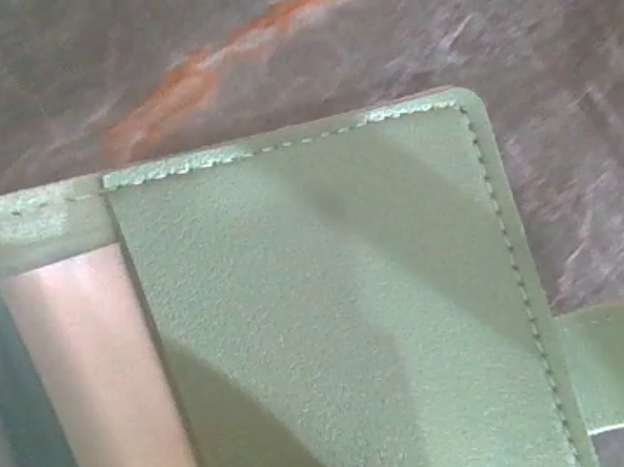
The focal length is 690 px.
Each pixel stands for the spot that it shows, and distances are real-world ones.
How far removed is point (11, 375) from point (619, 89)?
0.121 m

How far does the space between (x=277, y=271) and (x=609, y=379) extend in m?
0.065

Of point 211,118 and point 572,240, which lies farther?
point 572,240

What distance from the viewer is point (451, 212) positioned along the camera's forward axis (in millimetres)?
106

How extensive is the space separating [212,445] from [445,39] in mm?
77

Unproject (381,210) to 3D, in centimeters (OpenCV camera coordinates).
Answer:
(1.0, -0.3, 10.2)

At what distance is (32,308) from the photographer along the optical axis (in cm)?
8.3

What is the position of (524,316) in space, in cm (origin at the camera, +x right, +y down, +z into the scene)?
(3.5, 1.4, 10.8)

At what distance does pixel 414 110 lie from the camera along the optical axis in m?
0.108

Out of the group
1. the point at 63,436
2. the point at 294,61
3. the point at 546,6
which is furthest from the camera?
the point at 546,6

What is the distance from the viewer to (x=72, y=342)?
0.274 feet

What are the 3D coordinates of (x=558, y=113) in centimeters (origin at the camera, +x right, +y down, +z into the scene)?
(4.7, -2.3, 12.7)

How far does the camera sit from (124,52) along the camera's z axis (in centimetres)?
9.5

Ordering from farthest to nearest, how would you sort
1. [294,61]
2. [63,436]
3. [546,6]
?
[546,6] > [294,61] > [63,436]

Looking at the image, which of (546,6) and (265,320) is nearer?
(265,320)

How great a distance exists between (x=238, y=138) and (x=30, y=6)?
30 millimetres

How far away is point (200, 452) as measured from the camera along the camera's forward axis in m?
0.086

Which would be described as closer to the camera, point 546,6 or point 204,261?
point 204,261

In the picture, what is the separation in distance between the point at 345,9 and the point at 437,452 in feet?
0.231

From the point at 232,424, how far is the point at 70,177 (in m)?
0.037

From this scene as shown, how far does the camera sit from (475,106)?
11.2 cm

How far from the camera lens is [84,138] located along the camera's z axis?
0.298 ft

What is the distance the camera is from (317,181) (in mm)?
99
